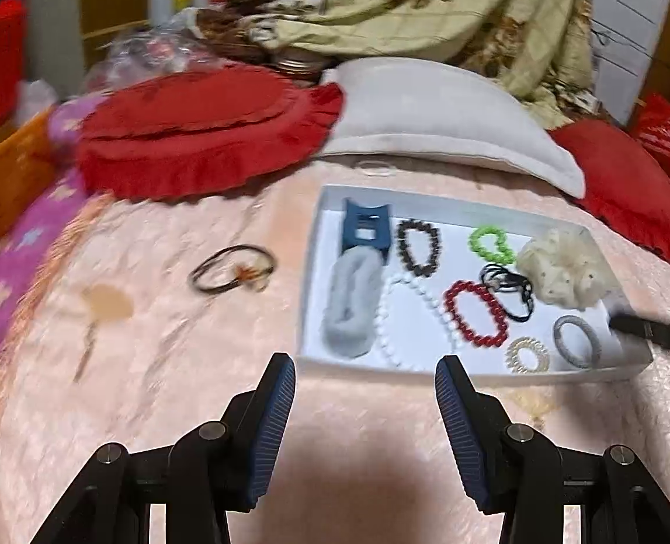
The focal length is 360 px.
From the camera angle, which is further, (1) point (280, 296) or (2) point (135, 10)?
(2) point (135, 10)

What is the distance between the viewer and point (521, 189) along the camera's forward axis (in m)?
0.469

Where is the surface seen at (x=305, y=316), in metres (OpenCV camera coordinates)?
(-0.024, 0.035, 0.281)

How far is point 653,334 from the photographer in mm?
158

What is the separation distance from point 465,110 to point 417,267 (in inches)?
10.17

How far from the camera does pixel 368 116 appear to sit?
437mm

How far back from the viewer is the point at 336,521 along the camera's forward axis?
7.35 inches

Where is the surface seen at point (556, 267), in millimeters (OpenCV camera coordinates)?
(226, -6, 319)

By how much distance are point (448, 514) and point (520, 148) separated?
1.472ft

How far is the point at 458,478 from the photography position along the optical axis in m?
0.208

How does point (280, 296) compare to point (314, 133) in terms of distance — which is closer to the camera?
point (280, 296)

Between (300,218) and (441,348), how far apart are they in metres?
0.196

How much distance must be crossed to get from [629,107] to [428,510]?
1.506 m

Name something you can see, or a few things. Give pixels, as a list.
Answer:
- white tray (314, 271)

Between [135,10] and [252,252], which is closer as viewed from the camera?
[252,252]

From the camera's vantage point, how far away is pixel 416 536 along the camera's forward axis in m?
0.180

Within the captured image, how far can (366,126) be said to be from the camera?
43.6 centimetres

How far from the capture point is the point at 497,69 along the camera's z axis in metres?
0.840
